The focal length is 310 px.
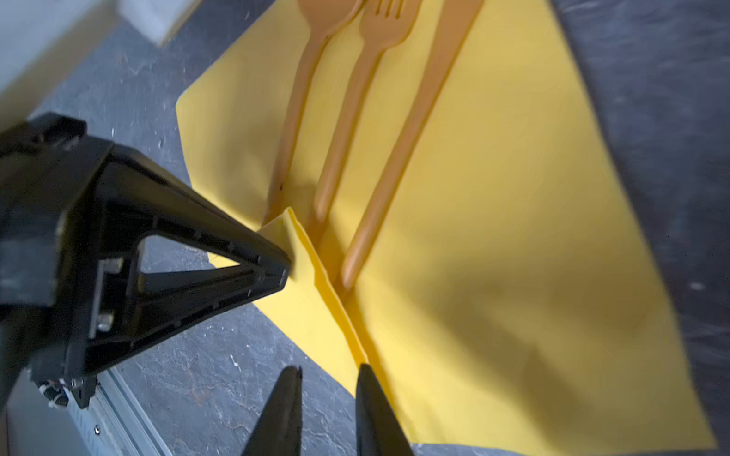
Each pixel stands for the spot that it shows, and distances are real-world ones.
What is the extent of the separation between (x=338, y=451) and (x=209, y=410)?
107 mm

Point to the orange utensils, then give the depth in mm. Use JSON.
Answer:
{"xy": [353, 99], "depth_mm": 130}

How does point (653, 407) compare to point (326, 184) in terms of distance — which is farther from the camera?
point (326, 184)

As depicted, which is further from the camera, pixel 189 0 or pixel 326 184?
pixel 326 184

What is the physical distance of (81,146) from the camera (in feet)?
0.293

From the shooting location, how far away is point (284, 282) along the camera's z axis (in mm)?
140

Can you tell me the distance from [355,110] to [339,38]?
33 mm

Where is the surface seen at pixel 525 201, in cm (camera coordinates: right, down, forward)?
(5.2, -0.9, 11.1)

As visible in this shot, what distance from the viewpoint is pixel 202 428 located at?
0.215 metres

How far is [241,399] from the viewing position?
191 millimetres

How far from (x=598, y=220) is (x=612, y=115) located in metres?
0.029

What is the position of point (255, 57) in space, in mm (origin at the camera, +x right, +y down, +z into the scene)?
(-60, -87, 159)

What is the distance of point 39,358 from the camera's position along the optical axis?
8.6 cm

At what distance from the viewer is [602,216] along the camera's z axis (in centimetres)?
10.4

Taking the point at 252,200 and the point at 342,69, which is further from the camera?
the point at 252,200

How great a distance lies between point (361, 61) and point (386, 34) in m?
0.013

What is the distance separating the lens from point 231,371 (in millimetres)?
194

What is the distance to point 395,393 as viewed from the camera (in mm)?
138
